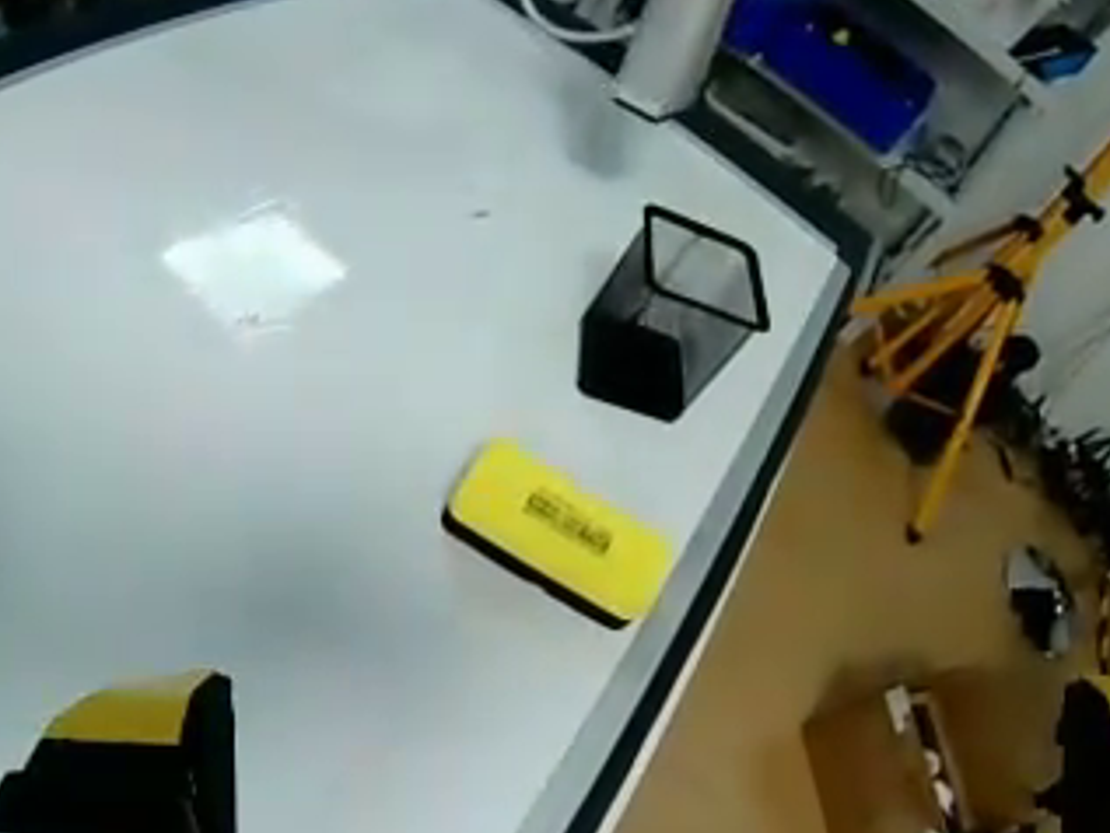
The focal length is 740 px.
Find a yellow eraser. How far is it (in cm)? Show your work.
Location: (516, 509)
Edge pixels: (463, 477), (657, 597)
Span in pixels = √((657 - 463)² + (597 - 477)²) = 228 px
Real span ≈ 11.1 cm
Distance = focal length × real span / span in pixels = 740 × 11.1 / 228 = 36.0 cm
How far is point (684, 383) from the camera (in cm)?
46.9
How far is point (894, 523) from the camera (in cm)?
178.8
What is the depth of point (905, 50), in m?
2.04
